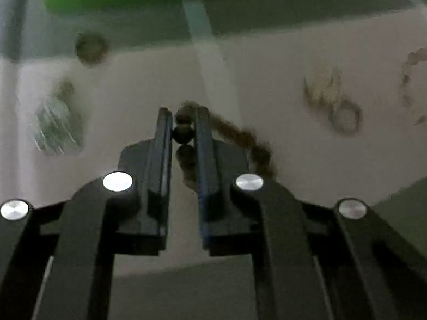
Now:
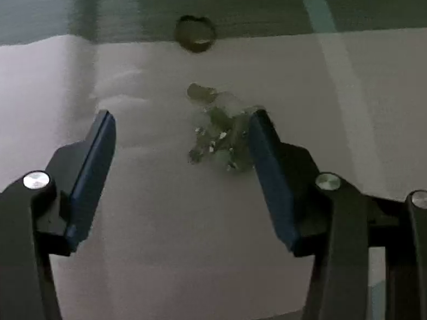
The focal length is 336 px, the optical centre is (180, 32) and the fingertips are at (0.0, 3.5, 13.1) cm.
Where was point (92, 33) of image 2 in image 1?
[16, 55]
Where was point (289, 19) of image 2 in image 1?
[171, 30]
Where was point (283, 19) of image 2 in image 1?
[166, 31]
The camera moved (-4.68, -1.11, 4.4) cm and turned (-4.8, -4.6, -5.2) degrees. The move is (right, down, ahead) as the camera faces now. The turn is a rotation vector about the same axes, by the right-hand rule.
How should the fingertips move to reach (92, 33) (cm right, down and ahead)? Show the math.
Same point in image 1: (16, 55)
Lens distortion: too large to triangulate
Estimated depth ≈ 16.6 cm
Right of the camera = (x - centre x) * depth / focal length = (92 - 180) * 16.6 / 336 = -4.3 cm
Down from the camera = (y - centre y) * depth / focal length = (33 - 32) * 16.6 / 336 = 0.0 cm
Offset = (right, down, depth) - fingertips = (-4.3, 0.0, 16.6) - (0.0, 3.5, 13.1) = (-4.3, -3.5, 3.5) cm
Is that point where the fingertips would close? no
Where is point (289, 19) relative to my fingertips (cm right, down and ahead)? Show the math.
Same point in image 1: (171, 30)
Lens distortion: small
With the camera's turn undone = (171, 30) rotated by (4.8, 4.6, 5.2) degrees = (199, 2)
Disparity in x = 199 - 289 = -90 px
Pixels from centre = 199 - 180 = 19 px
Depth = (focal length * move right - pixels from centre * move ahead) / disparity = (336 * (-4.68) - 19 * 4.4) / (-90) = (-1572.48 - 83.6) / (-90) = -1656.08 / (-90) = 18.4 cm
Right of the camera ≈ 6.2 cm
Down from the camera ≈ -0.7 cm
Offset = (right, down, depth) - fingertips = (6.2, -0.7, 18.4) - (0.0, 3.5, 13.1) = (6.2, -4.2, 5.3) cm
Is that point where the fingertips would close? no
